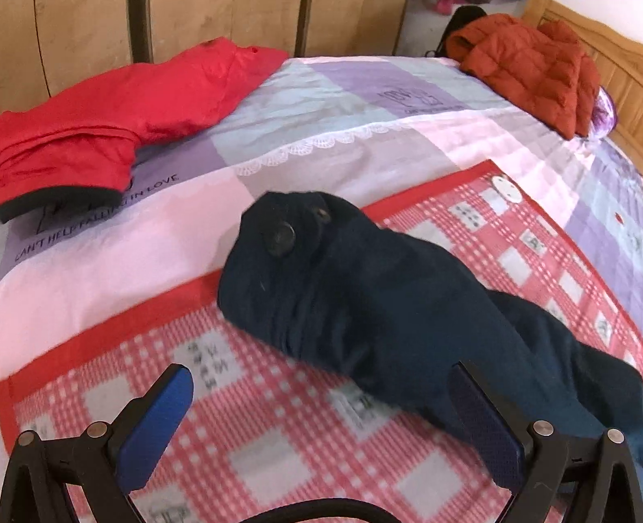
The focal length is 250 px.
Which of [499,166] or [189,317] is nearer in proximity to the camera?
[189,317]

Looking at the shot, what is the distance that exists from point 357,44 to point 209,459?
1.333 meters

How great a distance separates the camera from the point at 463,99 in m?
0.437

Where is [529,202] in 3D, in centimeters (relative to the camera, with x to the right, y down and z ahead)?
(27.9, -8.2, 27.6)

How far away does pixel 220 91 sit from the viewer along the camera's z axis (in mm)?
287

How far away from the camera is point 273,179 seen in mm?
253

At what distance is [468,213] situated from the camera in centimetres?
24.1

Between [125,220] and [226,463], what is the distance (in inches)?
8.97

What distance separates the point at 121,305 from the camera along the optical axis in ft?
0.540

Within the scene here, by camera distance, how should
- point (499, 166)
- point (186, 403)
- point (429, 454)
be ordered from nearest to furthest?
point (186, 403), point (429, 454), point (499, 166)

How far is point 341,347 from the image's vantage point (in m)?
0.140

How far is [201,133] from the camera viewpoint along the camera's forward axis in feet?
0.948

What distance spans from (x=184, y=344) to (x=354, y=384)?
11.4 centimetres

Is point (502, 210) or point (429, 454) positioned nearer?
point (429, 454)

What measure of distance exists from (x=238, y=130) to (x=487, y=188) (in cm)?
31.2

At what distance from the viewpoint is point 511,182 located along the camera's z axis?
0.289 meters

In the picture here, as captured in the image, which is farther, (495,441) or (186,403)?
(186,403)

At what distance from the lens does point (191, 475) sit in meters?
0.109

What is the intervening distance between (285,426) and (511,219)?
0.990 feet

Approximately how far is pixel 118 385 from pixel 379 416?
17.6 centimetres

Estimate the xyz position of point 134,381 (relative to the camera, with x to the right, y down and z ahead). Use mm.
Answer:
(-126, 79, 135)

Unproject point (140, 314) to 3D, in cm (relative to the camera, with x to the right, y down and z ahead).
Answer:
(-13.3, 3.8, 16.3)

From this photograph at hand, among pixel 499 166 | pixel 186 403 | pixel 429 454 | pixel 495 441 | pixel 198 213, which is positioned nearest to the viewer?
pixel 495 441
